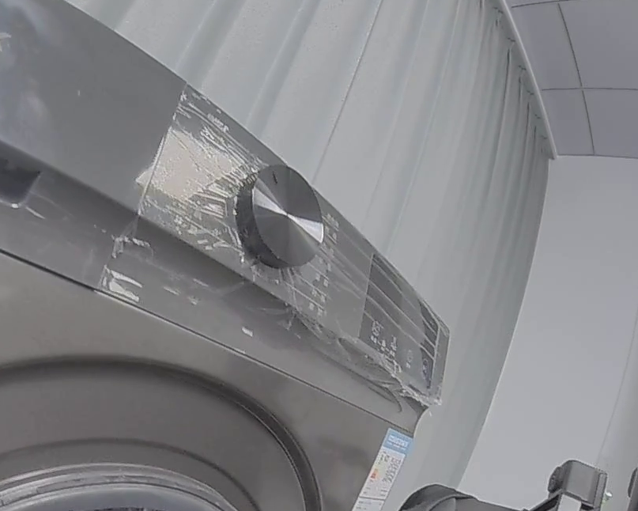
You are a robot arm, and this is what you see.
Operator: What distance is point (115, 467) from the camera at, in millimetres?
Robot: approximately 190 mm
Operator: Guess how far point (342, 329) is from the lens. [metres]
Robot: approximately 0.305 m
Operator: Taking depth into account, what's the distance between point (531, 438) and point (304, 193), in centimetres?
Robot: approximately 253.8 cm
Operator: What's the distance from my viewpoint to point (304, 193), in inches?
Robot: approximately 10.5 in
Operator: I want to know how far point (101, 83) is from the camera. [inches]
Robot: approximately 7.1 in
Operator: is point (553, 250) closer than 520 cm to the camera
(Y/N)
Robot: Y
